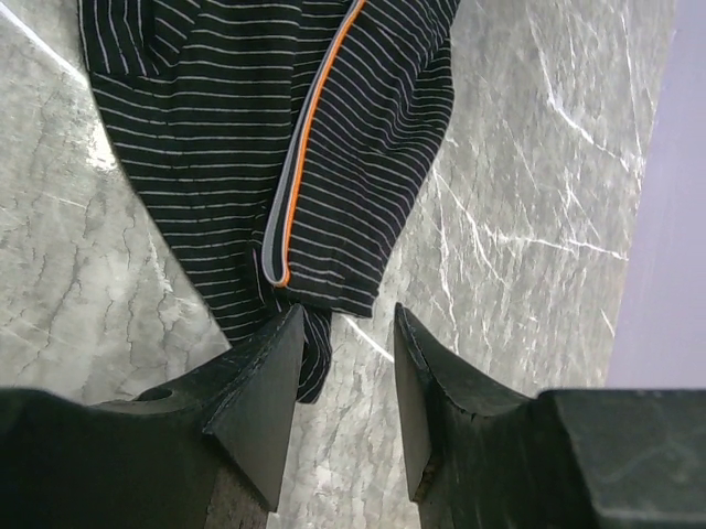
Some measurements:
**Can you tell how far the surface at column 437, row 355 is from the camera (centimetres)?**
9.8

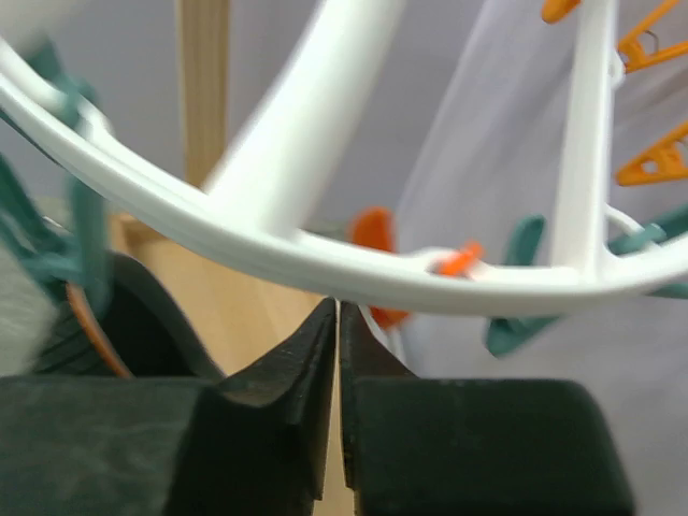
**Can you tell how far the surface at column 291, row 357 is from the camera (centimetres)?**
9.1

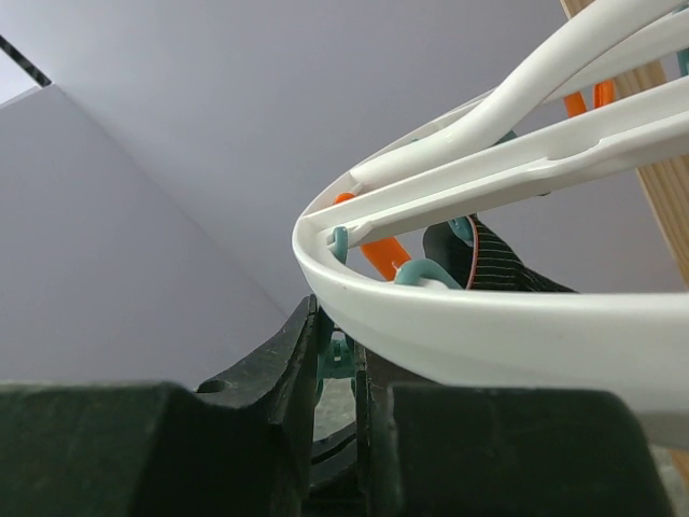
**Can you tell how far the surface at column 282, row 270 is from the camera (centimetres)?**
99.7

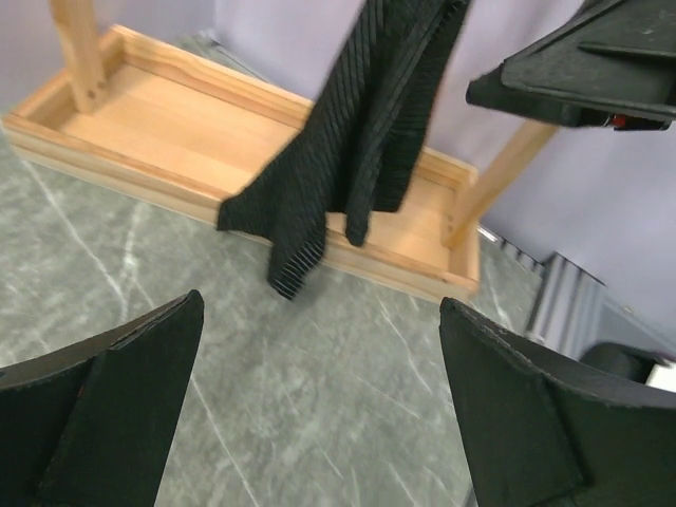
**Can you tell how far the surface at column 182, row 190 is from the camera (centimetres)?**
46.7

